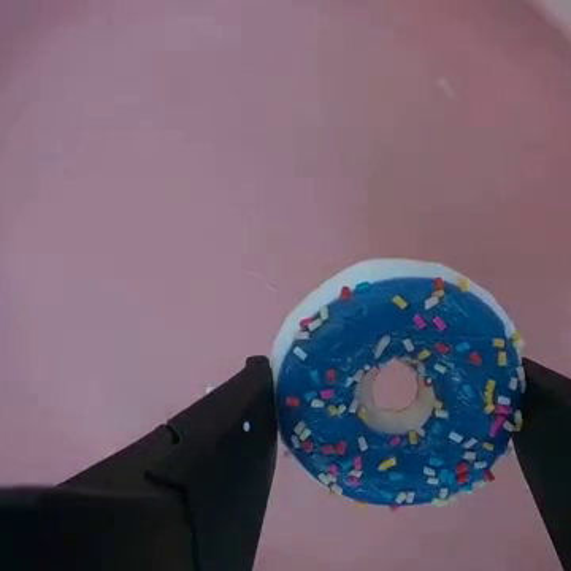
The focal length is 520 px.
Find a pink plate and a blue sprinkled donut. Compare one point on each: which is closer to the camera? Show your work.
Pink plate: at (146, 157), depth ≈ 12.5 cm
Blue sprinkled donut: at (403, 457), depth ≈ 9.7 cm
Depths: 9.7 < 12.5
Closer: blue sprinkled donut
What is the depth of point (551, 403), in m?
0.086
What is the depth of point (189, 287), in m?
0.135
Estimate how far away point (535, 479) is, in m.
0.093
